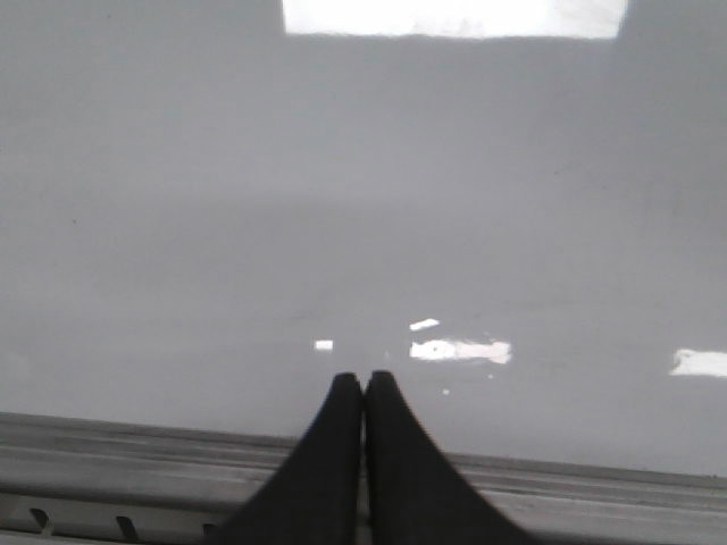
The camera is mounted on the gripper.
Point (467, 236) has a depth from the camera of 17.2 centimetres.
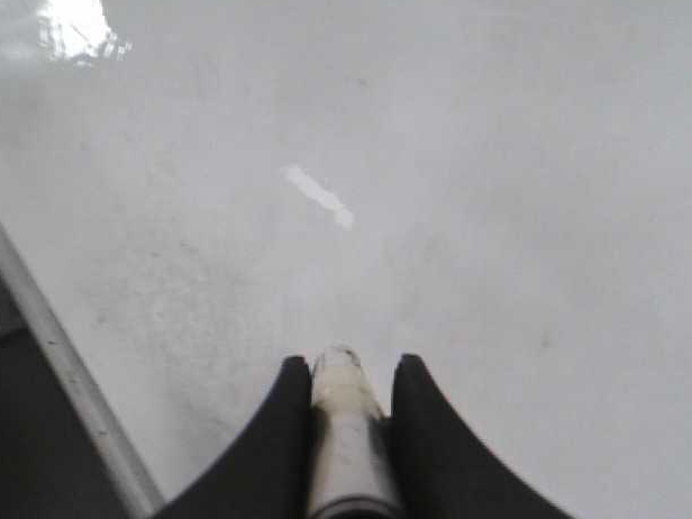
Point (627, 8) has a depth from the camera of 23.6 centimetres.
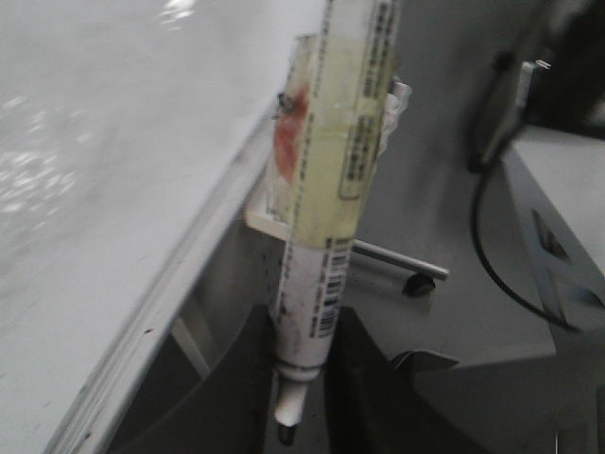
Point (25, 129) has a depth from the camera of 18.5 centimetres.
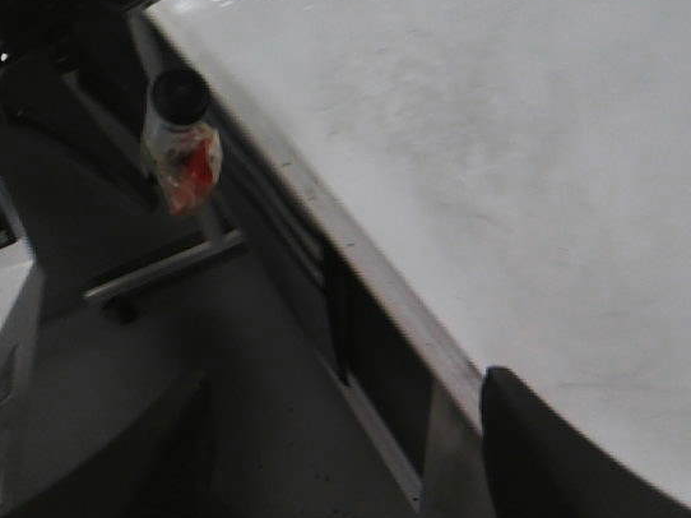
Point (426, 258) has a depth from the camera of 31.7 centimetres.
